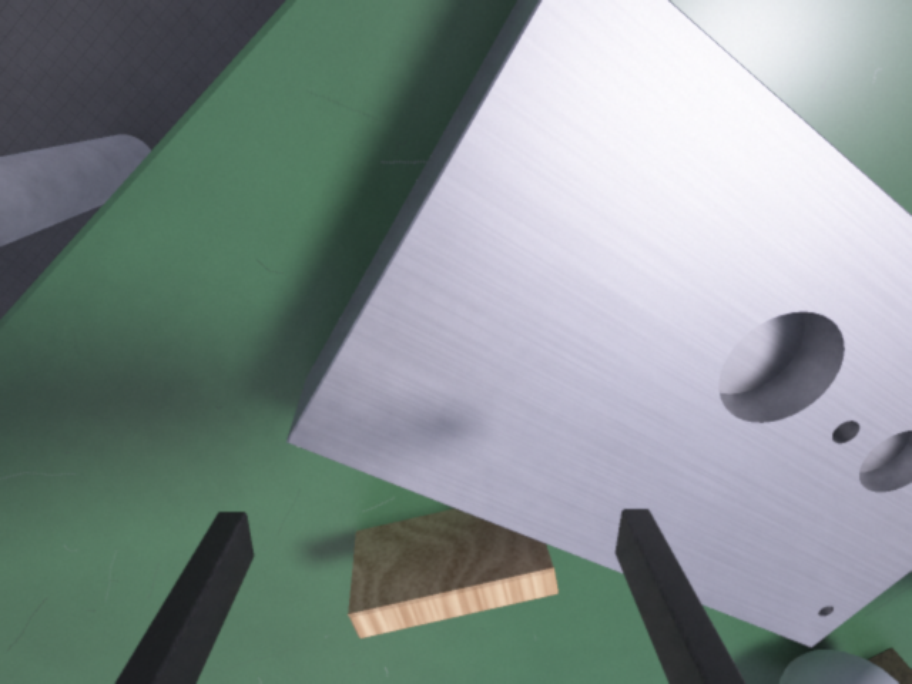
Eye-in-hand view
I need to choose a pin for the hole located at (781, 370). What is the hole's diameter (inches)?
1.4 inches
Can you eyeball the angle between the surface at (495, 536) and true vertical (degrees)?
0°
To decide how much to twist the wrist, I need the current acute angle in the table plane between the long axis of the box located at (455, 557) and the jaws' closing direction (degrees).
12°
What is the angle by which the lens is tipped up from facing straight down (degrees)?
27°
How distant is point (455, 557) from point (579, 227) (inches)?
4.6 inches
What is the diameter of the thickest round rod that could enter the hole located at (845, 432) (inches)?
0.3 inches
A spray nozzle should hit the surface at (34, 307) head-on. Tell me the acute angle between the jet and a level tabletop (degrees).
90°
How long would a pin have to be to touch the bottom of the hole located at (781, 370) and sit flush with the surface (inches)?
0.6 inches
